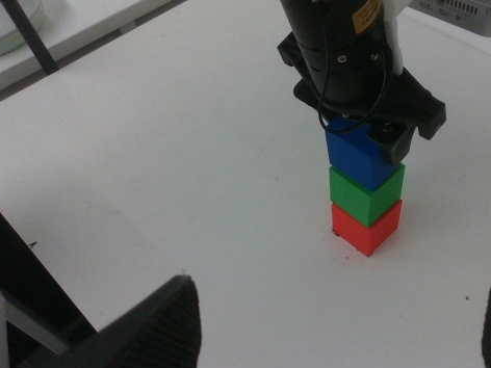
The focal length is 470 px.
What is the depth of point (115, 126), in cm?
61.4
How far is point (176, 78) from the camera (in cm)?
66.8
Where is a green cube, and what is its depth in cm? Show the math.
Position in the image: (363, 203)
Edges: (331, 197), (400, 195)
Size in the image = sqrt((400 - 331)^2 + (197 - 195)^2) = 69 px
True size ≈ 6.5 cm
Distance from the camera = focal length * true size / size in the image = 470 * 6.5 / 69 = 44.3 cm
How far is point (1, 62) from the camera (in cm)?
70.6
